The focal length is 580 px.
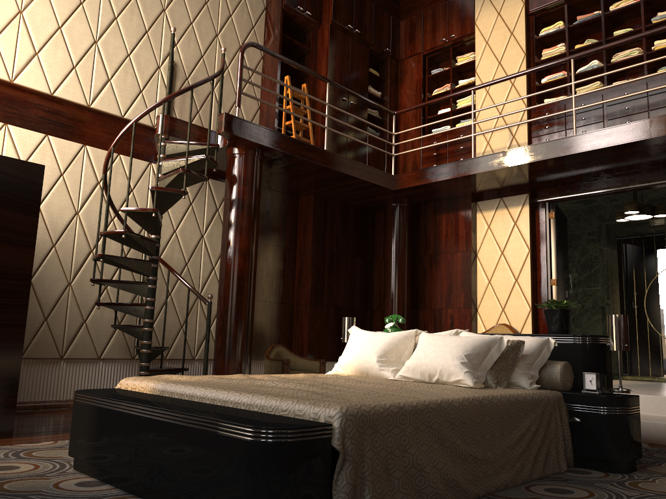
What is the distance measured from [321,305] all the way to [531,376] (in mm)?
3577

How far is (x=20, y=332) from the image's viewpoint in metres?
3.23

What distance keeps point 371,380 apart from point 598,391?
1254mm

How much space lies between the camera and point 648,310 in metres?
6.68

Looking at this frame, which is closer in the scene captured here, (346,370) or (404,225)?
(346,370)

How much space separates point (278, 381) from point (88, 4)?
4109mm

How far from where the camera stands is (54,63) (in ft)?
15.4

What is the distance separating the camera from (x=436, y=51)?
7082 millimetres

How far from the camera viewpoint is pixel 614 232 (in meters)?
7.06

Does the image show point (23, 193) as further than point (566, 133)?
No

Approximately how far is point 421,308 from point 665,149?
2881mm

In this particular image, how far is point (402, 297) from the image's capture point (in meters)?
6.28

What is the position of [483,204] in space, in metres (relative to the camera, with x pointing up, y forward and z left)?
(0.48, 6.19, -1.62)

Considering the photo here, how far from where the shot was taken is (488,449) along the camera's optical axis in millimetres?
2282

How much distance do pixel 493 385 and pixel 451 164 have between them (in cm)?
329

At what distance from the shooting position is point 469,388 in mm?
2664

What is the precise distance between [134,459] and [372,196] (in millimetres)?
4719

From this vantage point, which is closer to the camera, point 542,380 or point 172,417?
point 172,417

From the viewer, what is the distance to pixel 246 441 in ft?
5.36

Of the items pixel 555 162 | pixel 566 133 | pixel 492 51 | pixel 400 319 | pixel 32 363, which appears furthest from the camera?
pixel 492 51

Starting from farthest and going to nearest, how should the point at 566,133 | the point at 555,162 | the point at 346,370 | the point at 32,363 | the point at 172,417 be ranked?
the point at 566,133, the point at 555,162, the point at 32,363, the point at 346,370, the point at 172,417

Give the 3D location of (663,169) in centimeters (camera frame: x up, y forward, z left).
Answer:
(71, 513, -294)

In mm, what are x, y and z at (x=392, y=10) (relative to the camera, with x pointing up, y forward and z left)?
(3251, 7846, -809)
